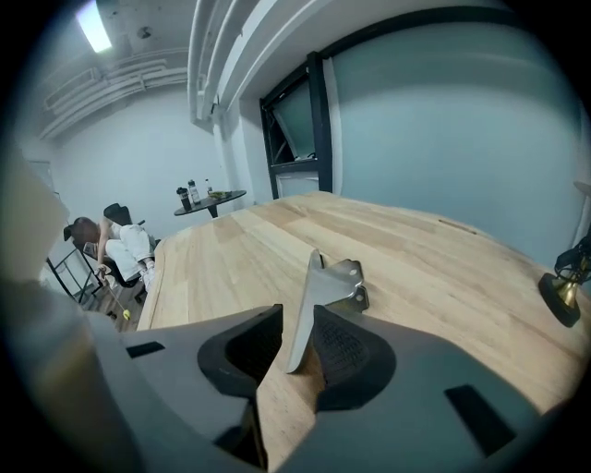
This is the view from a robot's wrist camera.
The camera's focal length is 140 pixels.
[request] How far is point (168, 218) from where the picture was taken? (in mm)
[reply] About 1913 mm.
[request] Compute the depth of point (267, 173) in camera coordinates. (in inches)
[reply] 67.5 in, roughly.
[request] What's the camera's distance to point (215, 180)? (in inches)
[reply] About 85.6 in.
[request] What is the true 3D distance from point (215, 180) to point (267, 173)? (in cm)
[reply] 115.8 cm
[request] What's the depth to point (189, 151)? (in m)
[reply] Looks like 1.759 m.
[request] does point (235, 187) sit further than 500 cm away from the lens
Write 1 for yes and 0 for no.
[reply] 0
